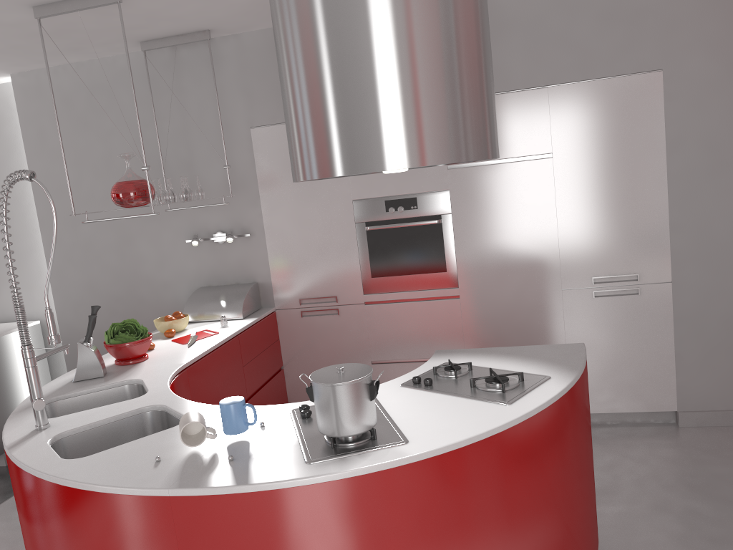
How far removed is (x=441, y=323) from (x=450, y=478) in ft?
7.12

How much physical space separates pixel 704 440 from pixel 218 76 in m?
3.55

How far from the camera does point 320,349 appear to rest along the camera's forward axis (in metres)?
4.13

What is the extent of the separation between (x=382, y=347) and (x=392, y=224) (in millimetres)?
792

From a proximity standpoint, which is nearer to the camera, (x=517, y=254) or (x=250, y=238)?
(x=517, y=254)

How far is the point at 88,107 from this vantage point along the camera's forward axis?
418 cm

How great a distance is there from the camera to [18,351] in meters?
4.49

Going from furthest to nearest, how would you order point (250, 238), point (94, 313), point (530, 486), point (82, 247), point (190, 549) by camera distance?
point (82, 247) → point (250, 238) → point (94, 313) → point (530, 486) → point (190, 549)

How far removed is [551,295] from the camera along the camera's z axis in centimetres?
376

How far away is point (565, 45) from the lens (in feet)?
11.5

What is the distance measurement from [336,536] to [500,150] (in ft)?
8.46

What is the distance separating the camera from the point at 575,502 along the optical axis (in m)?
2.18

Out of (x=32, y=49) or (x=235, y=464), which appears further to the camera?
(x=32, y=49)

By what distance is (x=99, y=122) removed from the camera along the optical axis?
4.18 m

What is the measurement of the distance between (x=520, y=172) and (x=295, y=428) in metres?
2.28

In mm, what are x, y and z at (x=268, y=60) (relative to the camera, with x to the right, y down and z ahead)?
(-601, -1310, 3878)

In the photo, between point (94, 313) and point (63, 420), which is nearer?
point (63, 420)

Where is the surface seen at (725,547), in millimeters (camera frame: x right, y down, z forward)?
(1458, 1106, 2578)

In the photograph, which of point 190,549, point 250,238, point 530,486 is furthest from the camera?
point 250,238

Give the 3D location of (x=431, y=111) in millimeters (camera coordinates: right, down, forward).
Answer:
(172, -429, 1666)

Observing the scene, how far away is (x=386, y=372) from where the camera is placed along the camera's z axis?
4059 mm

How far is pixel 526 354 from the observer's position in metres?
2.51

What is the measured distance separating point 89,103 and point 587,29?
312 cm
